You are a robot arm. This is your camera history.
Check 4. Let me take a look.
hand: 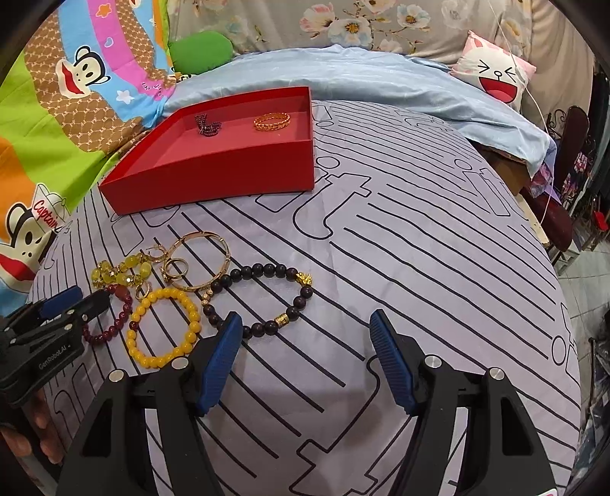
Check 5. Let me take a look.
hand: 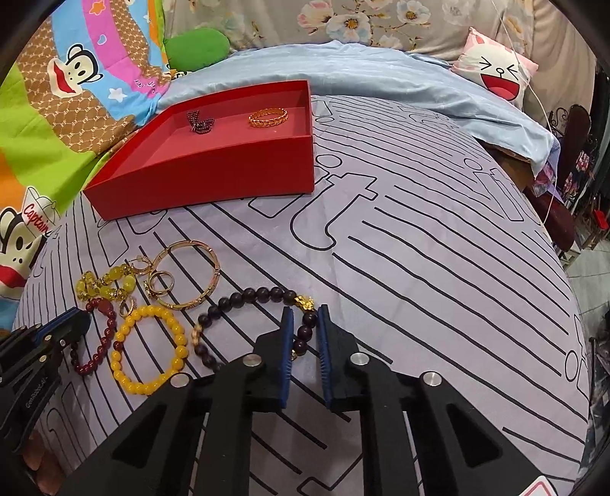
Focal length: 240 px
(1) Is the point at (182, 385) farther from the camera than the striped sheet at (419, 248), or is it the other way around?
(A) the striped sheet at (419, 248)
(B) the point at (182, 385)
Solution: A
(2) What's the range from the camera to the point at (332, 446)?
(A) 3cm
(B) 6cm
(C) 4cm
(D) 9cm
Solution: D
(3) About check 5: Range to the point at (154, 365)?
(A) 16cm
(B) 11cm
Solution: B
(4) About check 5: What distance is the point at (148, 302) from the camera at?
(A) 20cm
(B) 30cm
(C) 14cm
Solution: C
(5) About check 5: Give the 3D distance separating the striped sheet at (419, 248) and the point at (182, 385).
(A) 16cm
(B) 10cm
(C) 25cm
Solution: A
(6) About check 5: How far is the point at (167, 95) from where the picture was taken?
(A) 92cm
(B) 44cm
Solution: B
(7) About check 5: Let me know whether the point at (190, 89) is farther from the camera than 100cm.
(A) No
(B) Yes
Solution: A
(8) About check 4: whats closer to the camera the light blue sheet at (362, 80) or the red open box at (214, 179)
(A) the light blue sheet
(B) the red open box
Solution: B
